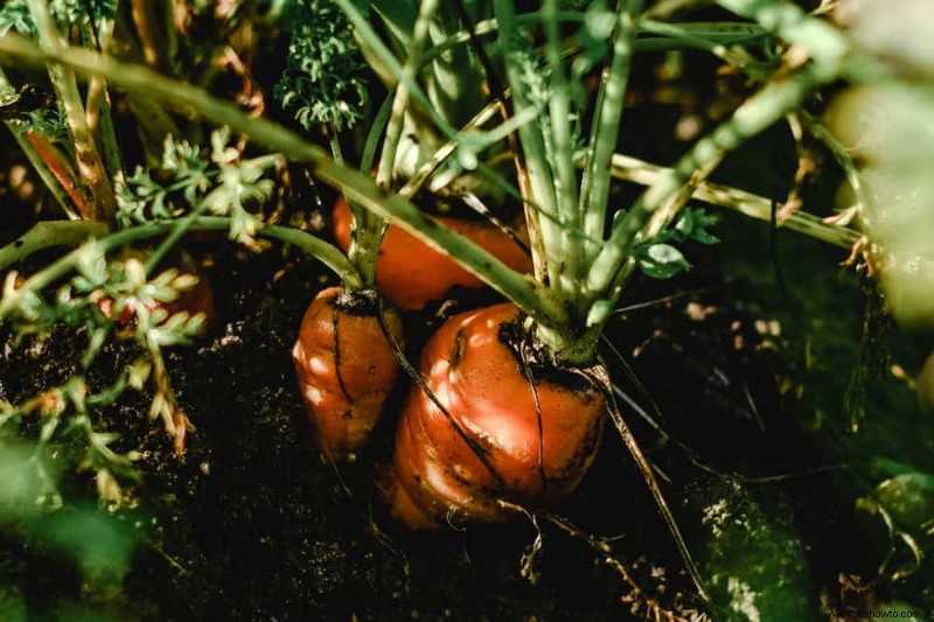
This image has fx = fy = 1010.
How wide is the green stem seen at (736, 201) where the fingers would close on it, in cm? 0.5 centimetres
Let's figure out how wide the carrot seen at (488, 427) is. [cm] 4.4 centimetres
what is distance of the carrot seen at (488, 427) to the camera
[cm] 21.8 centimetres
